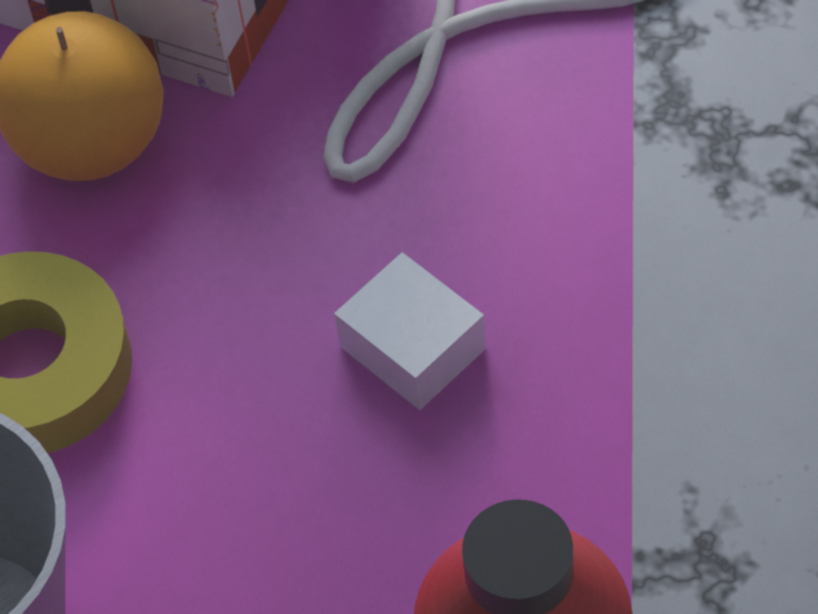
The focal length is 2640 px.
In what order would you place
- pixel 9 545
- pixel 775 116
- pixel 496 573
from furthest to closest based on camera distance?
pixel 775 116
pixel 9 545
pixel 496 573

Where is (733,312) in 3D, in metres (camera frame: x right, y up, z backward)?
(0.112, -0.002, -0.909)

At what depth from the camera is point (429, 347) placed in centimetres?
88.5

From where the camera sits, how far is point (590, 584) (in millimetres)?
730

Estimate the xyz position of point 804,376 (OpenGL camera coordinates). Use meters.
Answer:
(0.134, -0.023, -0.893)

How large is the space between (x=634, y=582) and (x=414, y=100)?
0.21 meters

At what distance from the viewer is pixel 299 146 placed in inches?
37.82

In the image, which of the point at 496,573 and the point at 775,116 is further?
the point at 775,116

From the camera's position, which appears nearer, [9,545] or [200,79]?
[9,545]

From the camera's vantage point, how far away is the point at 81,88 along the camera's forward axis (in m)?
0.92

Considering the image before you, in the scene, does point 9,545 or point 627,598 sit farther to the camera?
point 9,545

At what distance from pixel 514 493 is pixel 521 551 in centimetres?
16.8

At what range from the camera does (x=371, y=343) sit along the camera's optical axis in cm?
88.8

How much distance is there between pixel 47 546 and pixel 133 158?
0.544 feet

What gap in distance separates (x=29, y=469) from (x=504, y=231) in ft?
0.67

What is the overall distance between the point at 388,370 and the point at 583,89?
0.468 ft

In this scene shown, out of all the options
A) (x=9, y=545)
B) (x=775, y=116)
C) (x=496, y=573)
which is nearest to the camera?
(x=496, y=573)

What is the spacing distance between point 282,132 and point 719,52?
163mm

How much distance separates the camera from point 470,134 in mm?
958

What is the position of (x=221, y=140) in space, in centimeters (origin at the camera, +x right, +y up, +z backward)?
(-6.8, 6.1, -96.5)

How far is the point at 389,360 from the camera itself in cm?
88.7

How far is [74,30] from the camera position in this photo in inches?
36.46

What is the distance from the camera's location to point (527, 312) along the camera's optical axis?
91.5cm
